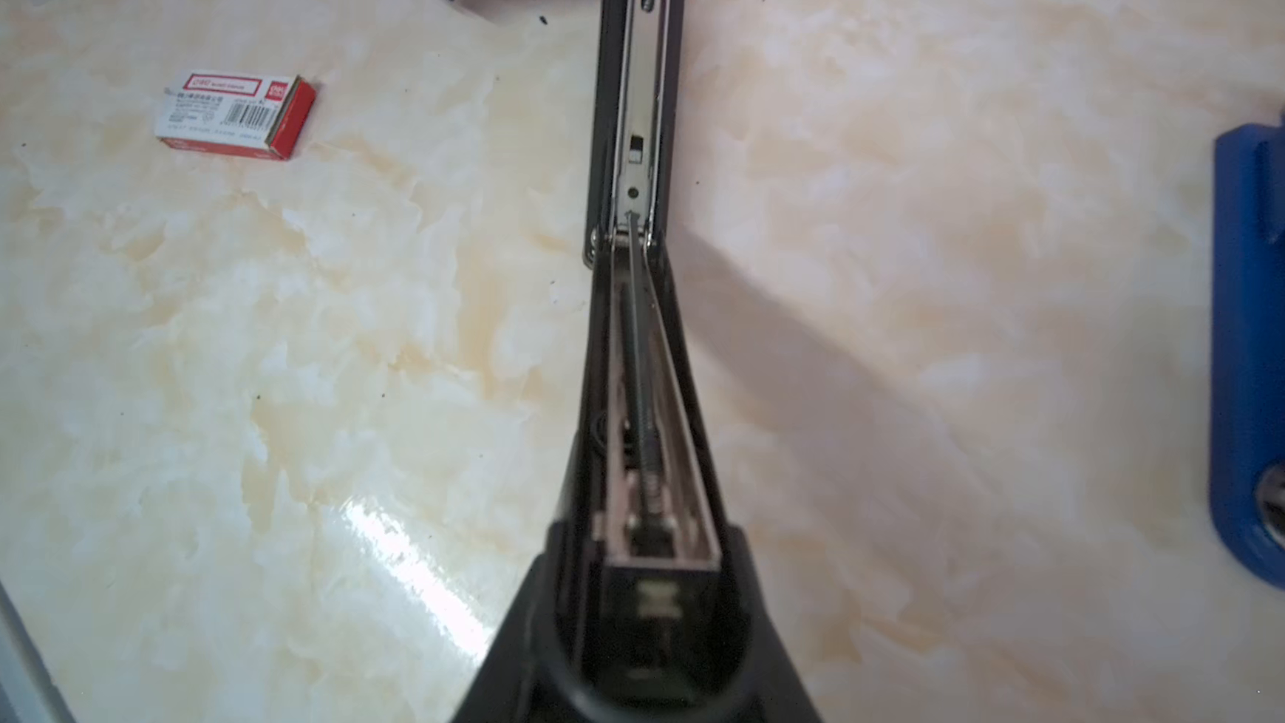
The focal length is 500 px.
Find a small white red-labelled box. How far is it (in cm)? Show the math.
Location: (225, 112)
Edges: (163, 105), (304, 120)
Apparent size = sqrt((304 - 163)^2 + (120 - 105)^2) = 142 px
Physical size ≈ 7.3 cm
Distance from the camera = focal length * physical size / apparent size = 500 * 7.3 / 142 = 25.7 cm
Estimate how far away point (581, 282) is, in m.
0.206
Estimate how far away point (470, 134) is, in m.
0.236
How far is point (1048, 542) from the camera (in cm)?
16.1
